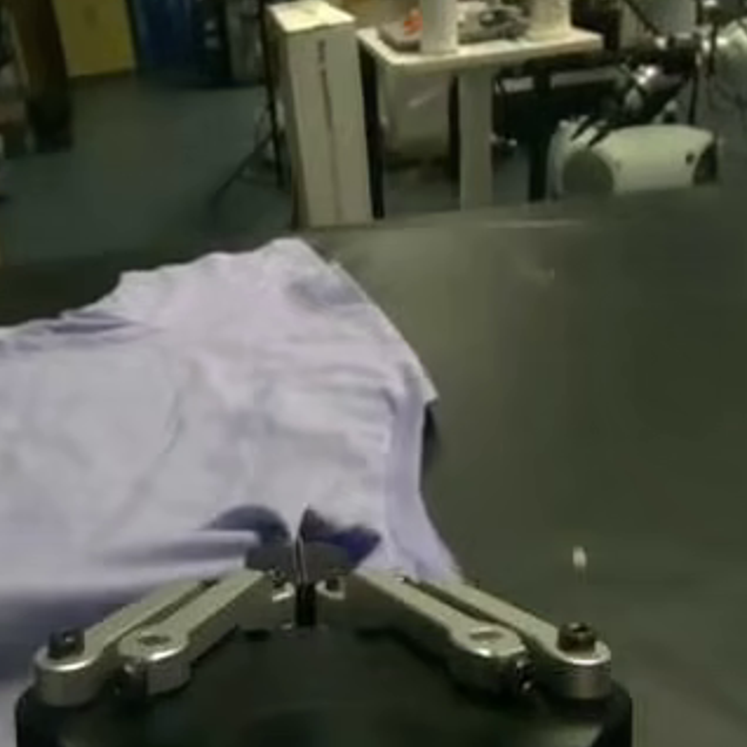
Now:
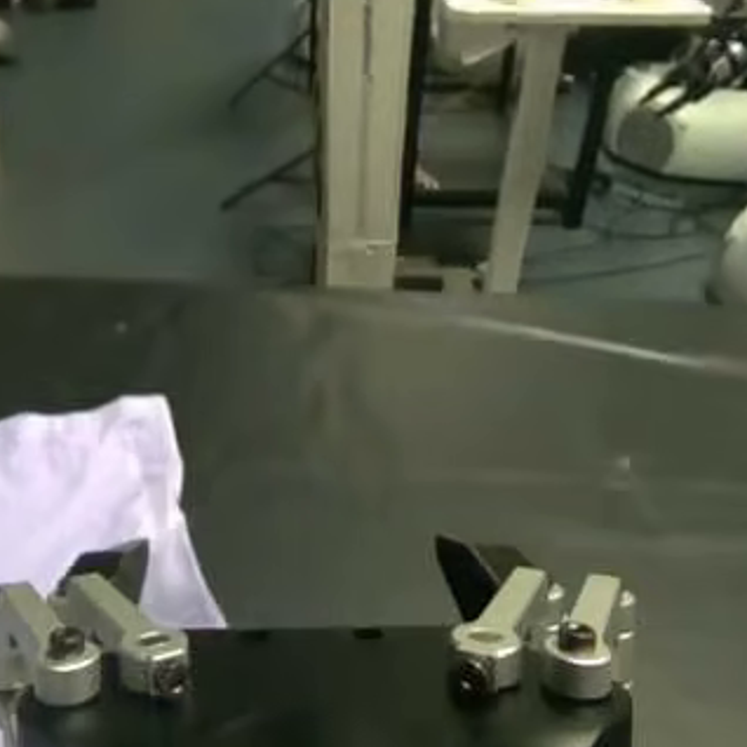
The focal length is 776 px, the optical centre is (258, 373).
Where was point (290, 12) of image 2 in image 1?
[252, 124]
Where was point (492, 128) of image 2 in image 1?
[446, 192]
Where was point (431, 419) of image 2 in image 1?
[414, 273]
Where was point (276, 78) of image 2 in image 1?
[248, 179]
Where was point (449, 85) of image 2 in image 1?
[404, 162]
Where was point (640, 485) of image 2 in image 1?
[564, 280]
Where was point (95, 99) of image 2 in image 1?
[85, 219]
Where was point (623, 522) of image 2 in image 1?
[554, 297]
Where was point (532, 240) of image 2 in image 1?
hidden
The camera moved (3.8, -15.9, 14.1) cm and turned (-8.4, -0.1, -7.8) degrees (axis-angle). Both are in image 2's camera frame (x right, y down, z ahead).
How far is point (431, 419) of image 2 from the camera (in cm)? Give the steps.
Same point in image 1: (414, 273)
Lens distortion: small
Corrected for the turn = (414, 273) rotated by (8.4, 0.1, 7.8) degrees = (440, 178)
Disparity in y = 178 - 419 = -241 px
Pixels from centre = 178 - 373 = -195 px
Depth = (focal length * move down - pixels from centre * move ahead) / disparity = (776 * (-15.9) - (-195) * 14.1) / (-241) = (-12338.4 - (-2749.5)) / (-241) = -9588.9 / (-241) = 39.8 cm
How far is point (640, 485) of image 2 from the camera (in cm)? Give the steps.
Same point in image 1: (564, 280)
Lens distortion: small
Corrected for the turn = (564, 280) rotated by (8.4, 0.1, 7.8) degrees = (591, 206)
Disparity in y = 206 - 485 = -279 px
Pixels from centre = 206 - 373 = -167 px
Depth = (focal length * move down - pixels from centre * move ahead) / disparity = (776 * (-15.9) - (-167) * 14.1) / (-279) = (-12338.4 - (-2354.7)) / (-279) = -9983.7 / (-279) = 35.8 cm
